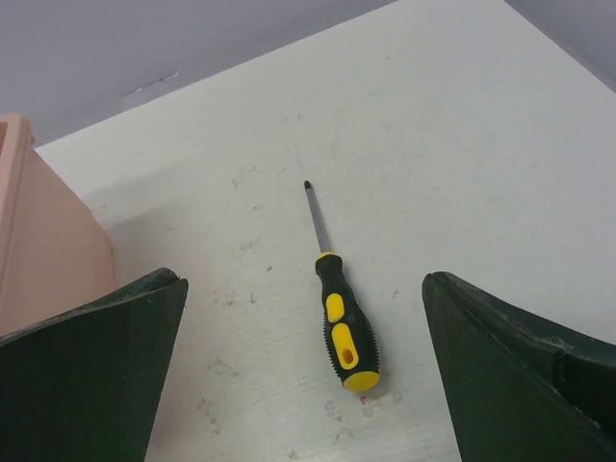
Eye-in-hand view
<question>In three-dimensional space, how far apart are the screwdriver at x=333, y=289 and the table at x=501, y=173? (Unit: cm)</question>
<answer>Around 15.7 cm.</answer>
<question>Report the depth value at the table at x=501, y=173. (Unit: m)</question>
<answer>I'd estimate 0.309 m.</answer>
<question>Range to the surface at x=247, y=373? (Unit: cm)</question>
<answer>That's 27.1 cm.</answer>
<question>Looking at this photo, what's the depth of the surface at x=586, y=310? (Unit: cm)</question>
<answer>It's 23.2 cm away.</answer>
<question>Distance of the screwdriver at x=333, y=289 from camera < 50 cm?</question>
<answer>yes</answer>
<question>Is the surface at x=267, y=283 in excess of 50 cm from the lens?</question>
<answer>no</answer>
